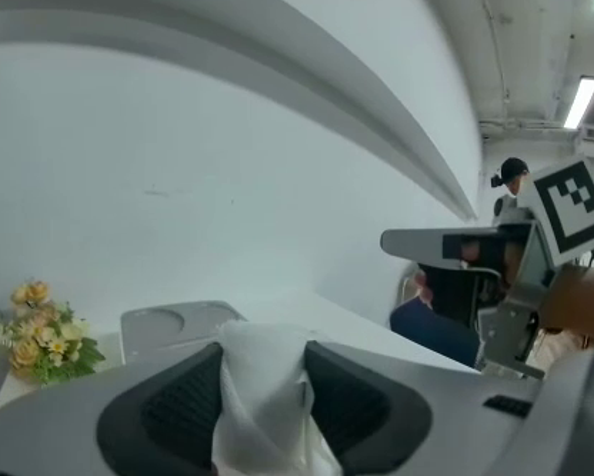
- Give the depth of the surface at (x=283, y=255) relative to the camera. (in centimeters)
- 64cm from the camera.
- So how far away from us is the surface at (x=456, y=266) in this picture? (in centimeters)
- It's roughly 15cm from the lens.
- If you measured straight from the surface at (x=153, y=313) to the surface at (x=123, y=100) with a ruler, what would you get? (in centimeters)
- ~40cm
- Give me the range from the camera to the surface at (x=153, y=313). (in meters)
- Depth: 0.28m.
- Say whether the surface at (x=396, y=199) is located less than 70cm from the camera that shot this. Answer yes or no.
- no
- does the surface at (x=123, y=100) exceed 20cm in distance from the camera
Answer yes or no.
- yes
